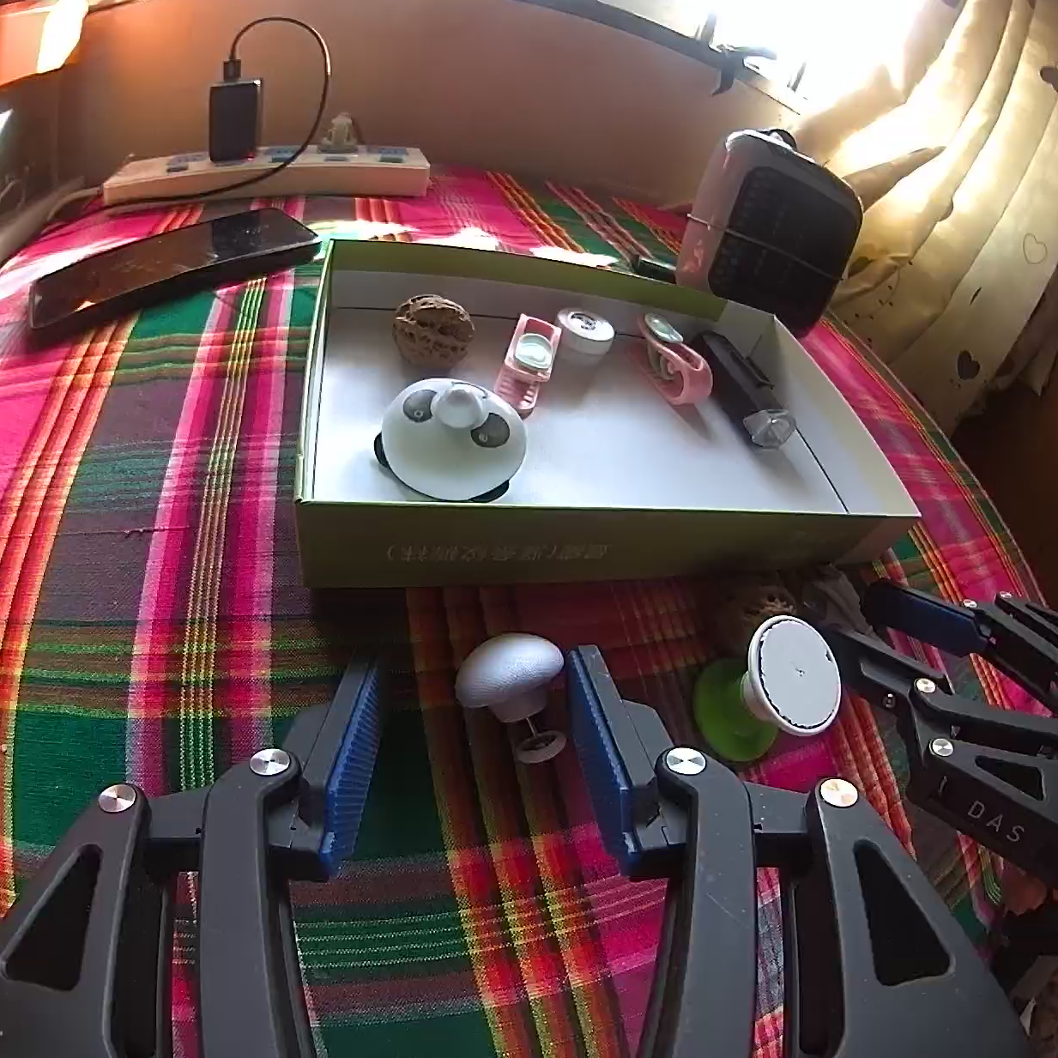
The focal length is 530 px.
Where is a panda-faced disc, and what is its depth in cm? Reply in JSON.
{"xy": [454, 437], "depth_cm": 15.4}
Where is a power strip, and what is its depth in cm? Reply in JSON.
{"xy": [277, 184], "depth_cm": 30.7}
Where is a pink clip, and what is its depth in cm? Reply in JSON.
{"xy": [531, 361], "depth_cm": 18.1}
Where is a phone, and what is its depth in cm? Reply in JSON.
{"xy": [175, 265], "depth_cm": 21.0}
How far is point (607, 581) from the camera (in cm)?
15.8
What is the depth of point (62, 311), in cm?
17.6
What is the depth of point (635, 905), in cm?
10.1
